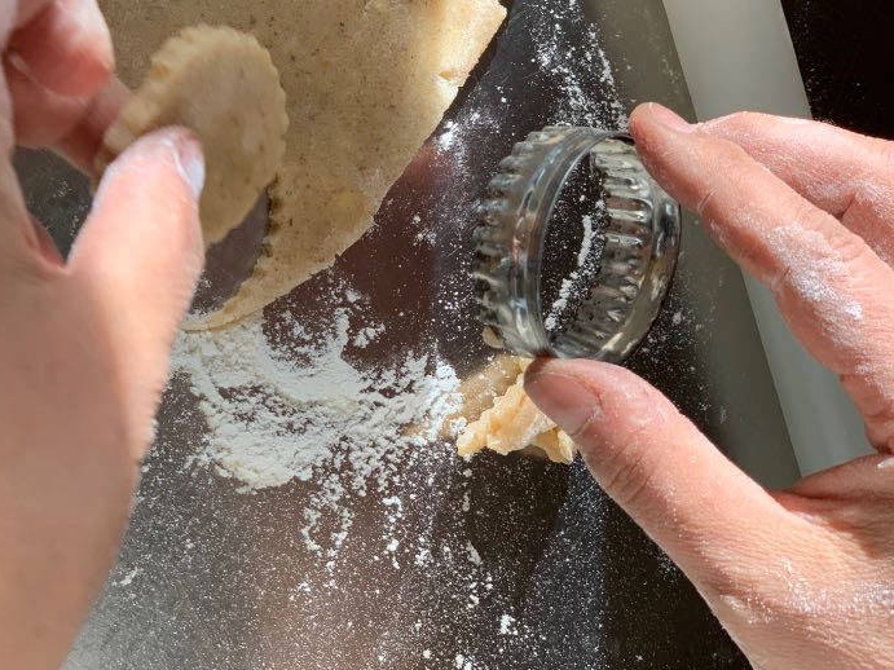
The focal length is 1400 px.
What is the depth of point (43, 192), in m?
0.301
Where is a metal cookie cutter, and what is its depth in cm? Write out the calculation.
Pixel: (604, 250)
Edge pixels: (566, 357), (586, 129)
Apparent span = sqrt((586 - 566)^2 + (357 - 129)^2) = 229 px
True span ≈ 5.4 cm
Depth = focal length * true span / apparent span = 1400 * 5.4 / 229 = 33.0 cm
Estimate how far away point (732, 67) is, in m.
0.334
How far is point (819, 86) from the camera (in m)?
0.362
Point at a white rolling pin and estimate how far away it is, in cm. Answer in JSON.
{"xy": [739, 75], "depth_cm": 33.4}
